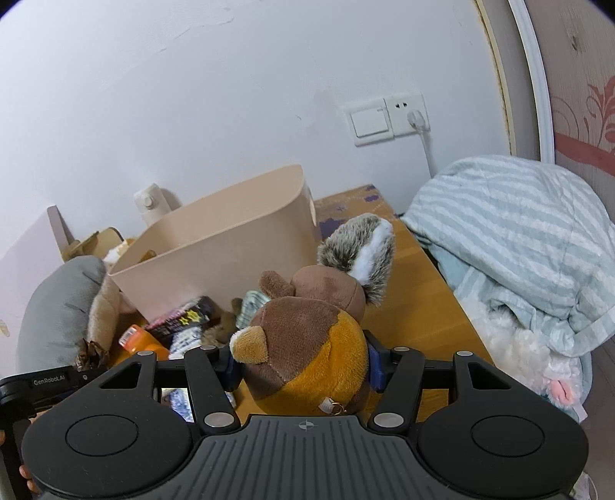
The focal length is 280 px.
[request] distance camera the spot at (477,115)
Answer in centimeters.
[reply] approximately 49.5cm
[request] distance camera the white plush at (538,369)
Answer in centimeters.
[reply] approximately 22.1cm
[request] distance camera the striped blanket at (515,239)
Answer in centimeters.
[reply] approximately 28.0cm
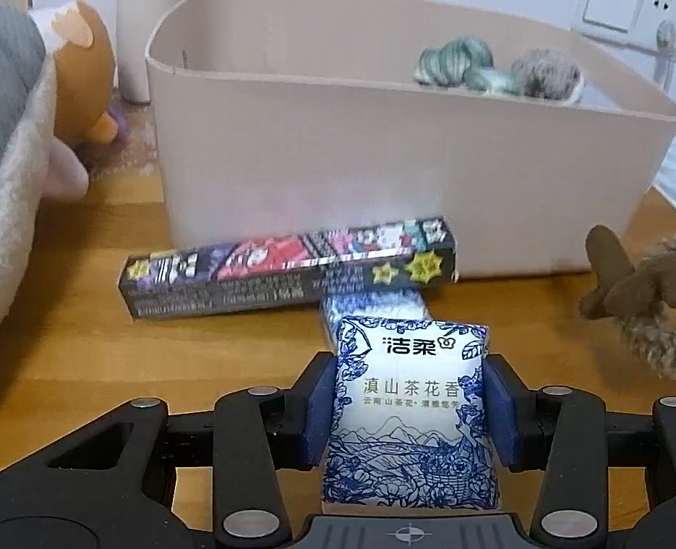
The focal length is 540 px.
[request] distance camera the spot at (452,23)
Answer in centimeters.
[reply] approximately 38.4cm
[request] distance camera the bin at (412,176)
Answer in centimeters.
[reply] approximately 24.1cm
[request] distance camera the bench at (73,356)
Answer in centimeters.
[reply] approximately 23.6cm
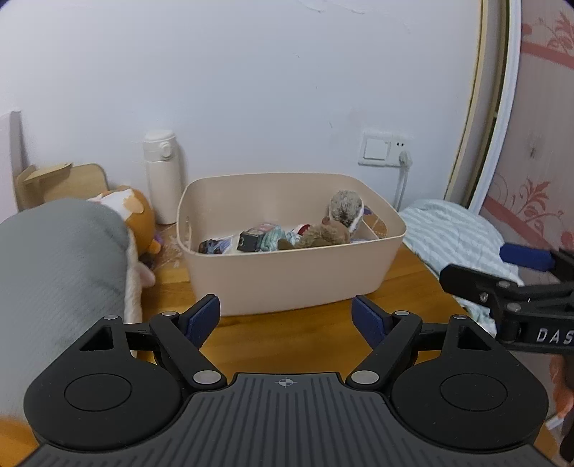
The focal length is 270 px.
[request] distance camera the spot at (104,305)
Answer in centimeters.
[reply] approximately 21.5cm
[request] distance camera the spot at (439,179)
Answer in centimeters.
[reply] approximately 75.2cm
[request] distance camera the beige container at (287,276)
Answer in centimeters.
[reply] approximately 29.9cm
